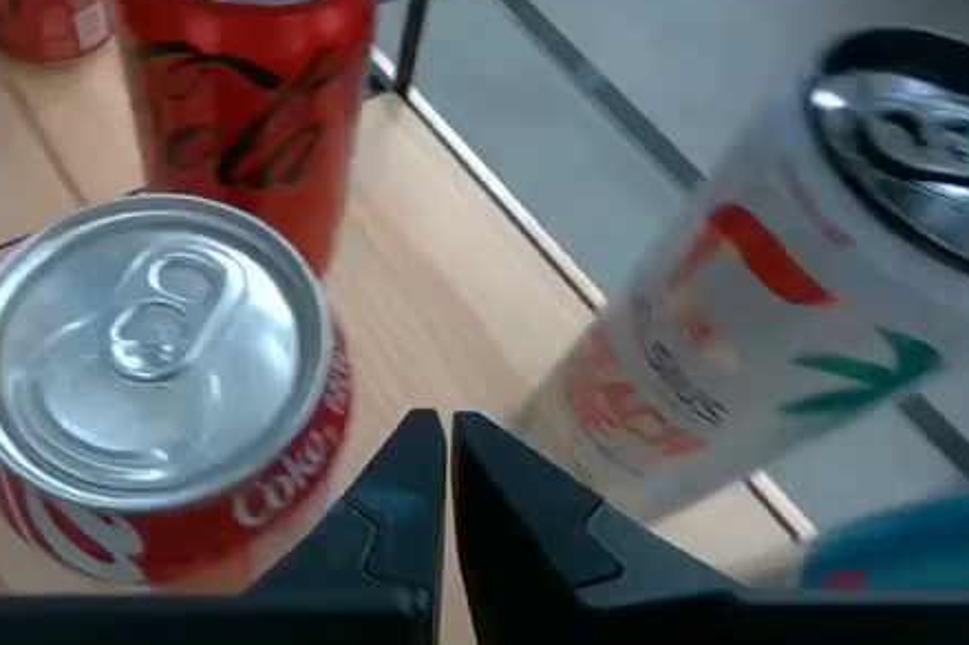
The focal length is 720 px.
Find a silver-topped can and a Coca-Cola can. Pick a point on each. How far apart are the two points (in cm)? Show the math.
Silver-topped can: at (879, 246), depth ≈ 10.5 cm
Coca-Cola can: at (160, 378), depth ≈ 10.7 cm
Difference across the image ≈ 10.8 cm
Depth difference = 10.7 - 10.5 = 0.2 cm
Total distance = √(difference across the image² + depth difference²) = √(10.8² + 0.2²) = 10.8 cm
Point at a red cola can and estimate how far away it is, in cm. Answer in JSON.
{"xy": [243, 7], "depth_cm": 15.3}
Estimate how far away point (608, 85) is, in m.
1.754
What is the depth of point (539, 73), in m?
1.740
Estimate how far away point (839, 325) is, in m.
0.115
